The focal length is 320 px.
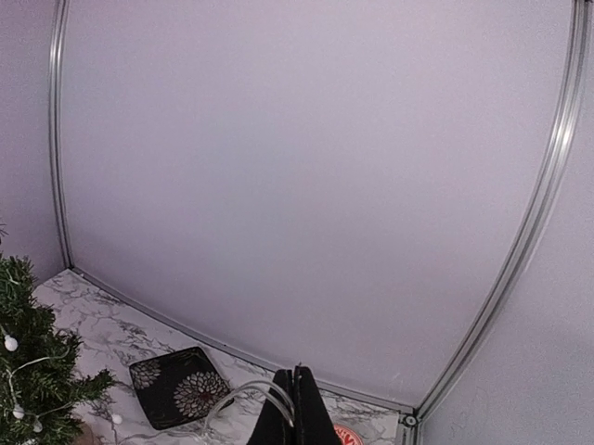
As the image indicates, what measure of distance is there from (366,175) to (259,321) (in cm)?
42.5

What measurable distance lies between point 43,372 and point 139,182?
1.724 feet

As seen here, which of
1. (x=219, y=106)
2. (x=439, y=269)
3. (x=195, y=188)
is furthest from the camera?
(x=195, y=188)

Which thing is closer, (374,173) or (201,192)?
(374,173)

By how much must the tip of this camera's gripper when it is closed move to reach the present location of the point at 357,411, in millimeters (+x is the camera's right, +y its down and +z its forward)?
(160, 396, 554)

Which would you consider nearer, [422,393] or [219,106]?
[219,106]

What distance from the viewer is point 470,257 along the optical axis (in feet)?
1.716

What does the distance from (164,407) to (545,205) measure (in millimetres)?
826

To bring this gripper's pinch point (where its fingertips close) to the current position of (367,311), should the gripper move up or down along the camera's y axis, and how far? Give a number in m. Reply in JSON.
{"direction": "down", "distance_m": 0.136}

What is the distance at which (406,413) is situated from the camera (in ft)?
2.164

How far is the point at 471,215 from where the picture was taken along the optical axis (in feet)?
1.643

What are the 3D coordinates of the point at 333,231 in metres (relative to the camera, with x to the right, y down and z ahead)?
(0.084, 0.021, 0.600)

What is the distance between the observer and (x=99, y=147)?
73.9 cm

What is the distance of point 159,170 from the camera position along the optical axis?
691mm

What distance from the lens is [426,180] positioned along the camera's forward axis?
0.510 meters

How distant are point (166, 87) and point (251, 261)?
425 millimetres

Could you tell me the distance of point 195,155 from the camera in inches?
25.45

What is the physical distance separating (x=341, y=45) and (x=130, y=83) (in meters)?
0.490

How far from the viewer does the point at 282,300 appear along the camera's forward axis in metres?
0.694

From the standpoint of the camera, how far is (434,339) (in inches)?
23.63

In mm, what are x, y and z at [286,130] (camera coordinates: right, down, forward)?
(-5, -163, 566)

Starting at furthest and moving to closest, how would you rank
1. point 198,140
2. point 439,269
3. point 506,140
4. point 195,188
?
1. point 195,188
2. point 198,140
3. point 439,269
4. point 506,140

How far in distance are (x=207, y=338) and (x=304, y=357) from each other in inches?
10.47

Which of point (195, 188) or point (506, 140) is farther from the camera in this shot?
point (195, 188)

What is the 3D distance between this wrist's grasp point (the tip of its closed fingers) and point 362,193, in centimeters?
49.1

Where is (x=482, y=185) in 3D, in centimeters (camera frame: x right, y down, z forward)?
(33.0, -5.9, 47.7)

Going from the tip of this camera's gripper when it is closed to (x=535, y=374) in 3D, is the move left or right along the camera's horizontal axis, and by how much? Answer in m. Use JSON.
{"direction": "right", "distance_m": 0.347}
